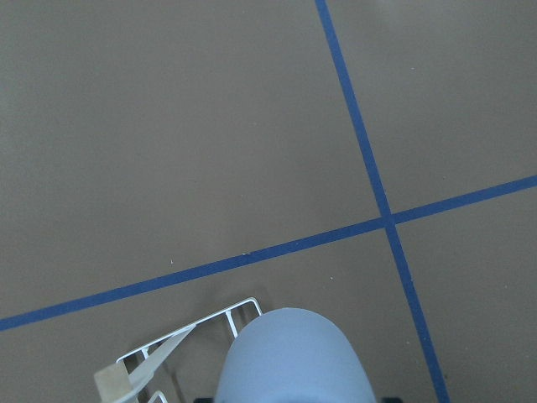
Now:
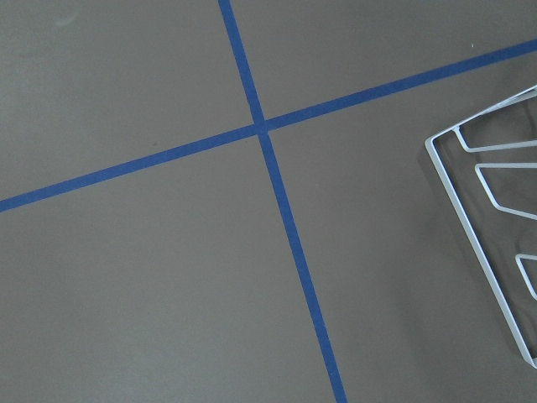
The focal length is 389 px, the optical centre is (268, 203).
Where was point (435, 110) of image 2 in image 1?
[136, 323]
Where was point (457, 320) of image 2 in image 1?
out of view
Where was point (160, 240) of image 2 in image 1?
out of view
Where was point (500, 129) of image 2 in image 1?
[198, 345]
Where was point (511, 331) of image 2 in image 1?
out of view
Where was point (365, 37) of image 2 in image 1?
[73, 249]
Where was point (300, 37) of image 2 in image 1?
[12, 246]
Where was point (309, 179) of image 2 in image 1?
[7, 389]
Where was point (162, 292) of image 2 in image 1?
out of view
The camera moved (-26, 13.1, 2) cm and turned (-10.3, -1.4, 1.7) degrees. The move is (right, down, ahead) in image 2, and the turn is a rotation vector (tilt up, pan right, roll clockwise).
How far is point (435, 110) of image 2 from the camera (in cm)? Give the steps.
Same point in image 1: (136, 323)
Lens distortion: small
Corrected for the turn = (136, 323) rotated by (10.3, 1.4, -1.7) degrees = (154, 253)
Disparity in x = 154 − 435 = -281 px
Pixels from centre = 154 − 268 = -114 px
Depth = (focal length × move right − pixels from centre × move ahead) / disparity = (389 × (-26) − (-114) × 2) / (-281) = (-10114 − (-228)) / (-281) = -9886 / (-281) = 35.2 cm
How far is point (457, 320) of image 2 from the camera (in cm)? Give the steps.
Same point in image 1: out of view, so can't triangulate
Estimated depth ≈ 36.2 cm
